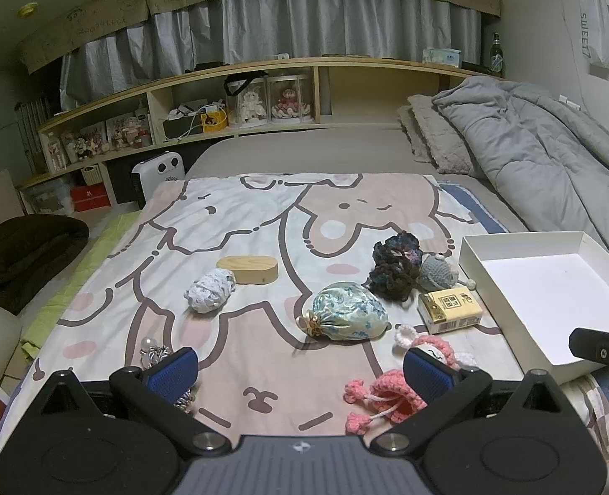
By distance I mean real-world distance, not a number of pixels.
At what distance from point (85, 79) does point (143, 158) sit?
0.729 m

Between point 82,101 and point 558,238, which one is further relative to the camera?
point 82,101

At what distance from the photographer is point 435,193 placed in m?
0.660

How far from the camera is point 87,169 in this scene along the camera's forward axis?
1250mm

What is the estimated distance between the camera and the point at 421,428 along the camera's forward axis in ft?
0.200

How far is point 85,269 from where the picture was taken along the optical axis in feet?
2.304

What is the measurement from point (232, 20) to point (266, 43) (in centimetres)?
21.1

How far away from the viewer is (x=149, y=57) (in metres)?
1.256

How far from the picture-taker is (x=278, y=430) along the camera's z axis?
9.72 inches

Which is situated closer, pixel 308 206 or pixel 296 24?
pixel 308 206

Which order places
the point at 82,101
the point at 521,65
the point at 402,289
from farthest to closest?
the point at 82,101 → the point at 521,65 → the point at 402,289

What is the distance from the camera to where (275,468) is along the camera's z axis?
0.049m

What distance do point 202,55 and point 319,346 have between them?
1.568 m

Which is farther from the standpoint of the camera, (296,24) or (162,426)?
(296,24)

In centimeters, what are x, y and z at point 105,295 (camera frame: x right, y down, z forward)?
(-29.9, 6.5, 39.4)

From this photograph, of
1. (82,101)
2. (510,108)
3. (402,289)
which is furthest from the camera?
(82,101)

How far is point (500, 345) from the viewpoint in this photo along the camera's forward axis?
1.035ft

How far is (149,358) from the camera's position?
0.277 metres

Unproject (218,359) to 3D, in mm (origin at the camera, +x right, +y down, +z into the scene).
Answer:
(-96, 123, 319)

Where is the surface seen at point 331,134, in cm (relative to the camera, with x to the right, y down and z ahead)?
(10.2, -43.4, 113.9)

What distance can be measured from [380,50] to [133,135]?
1233mm

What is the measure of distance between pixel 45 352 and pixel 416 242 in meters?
0.518

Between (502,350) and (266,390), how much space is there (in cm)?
28.2
